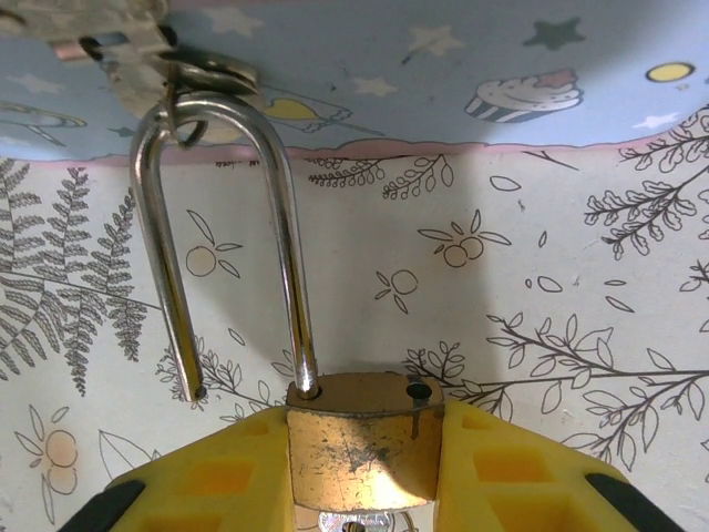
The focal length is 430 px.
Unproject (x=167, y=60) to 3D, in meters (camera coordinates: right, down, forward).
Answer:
(-0.025, -0.027, 0.056)

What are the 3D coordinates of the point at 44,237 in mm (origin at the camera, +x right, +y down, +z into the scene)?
(-89, -8, 122)

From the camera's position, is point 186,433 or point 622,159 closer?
point 622,159

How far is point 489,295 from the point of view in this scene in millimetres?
94

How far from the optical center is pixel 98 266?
0.118 meters

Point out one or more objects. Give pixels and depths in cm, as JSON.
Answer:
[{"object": "latch", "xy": [133, 55], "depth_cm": 5.6}, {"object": "padlock", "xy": [352, 427], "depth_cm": 8.0}, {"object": "shackle", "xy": [283, 221], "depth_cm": 7.1}]

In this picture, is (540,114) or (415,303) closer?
(540,114)

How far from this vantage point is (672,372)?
0.086 meters

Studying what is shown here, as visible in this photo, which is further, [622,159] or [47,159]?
[47,159]

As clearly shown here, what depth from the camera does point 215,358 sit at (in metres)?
0.109

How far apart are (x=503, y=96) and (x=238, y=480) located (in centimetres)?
7.5

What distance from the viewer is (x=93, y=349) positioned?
117mm

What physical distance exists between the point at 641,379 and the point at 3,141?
0.150 meters

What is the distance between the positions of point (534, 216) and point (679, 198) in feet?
0.092

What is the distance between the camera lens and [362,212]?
101mm

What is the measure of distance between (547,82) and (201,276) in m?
0.088

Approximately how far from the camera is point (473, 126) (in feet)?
0.256

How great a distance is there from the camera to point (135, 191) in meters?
0.068
